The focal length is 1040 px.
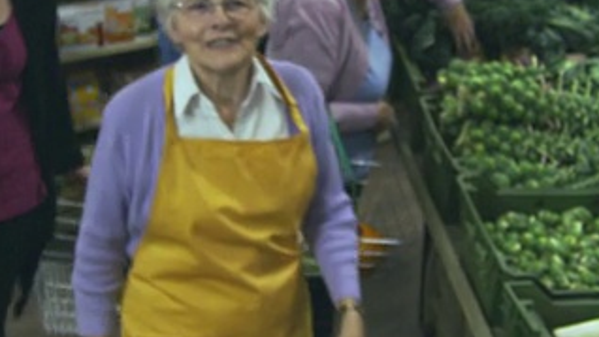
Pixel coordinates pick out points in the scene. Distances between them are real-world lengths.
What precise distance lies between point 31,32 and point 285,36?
0.65 m

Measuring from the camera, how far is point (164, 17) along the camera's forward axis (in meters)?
1.94

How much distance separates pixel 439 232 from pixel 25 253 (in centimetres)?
113

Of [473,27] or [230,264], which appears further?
[473,27]

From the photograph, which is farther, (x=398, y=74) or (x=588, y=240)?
(x=398, y=74)

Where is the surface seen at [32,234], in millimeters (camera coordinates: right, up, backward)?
(-698, -172, -2741)

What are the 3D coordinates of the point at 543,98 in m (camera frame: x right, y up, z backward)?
(0.73, 0.21, -3.13)

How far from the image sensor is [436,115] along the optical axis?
338 cm

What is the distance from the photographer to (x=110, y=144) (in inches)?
74.6

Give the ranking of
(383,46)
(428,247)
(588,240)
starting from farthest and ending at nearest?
(428,247), (383,46), (588,240)

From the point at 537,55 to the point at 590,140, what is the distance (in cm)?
74

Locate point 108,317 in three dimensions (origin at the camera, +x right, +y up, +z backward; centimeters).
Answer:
(-36, -28, -198)

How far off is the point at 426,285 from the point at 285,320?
6.28 ft

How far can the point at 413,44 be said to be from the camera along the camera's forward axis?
12.5 feet

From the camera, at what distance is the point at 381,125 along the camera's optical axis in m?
2.90

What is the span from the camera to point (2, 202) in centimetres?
262

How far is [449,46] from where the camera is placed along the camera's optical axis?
380 cm

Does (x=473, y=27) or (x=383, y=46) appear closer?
(x=383, y=46)

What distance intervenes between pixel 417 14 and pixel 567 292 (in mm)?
1792

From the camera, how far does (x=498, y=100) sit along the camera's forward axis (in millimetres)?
3099

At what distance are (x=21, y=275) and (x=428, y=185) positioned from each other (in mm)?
1242

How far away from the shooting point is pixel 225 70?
1.88 metres

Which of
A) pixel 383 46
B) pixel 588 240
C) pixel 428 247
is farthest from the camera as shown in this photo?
pixel 428 247
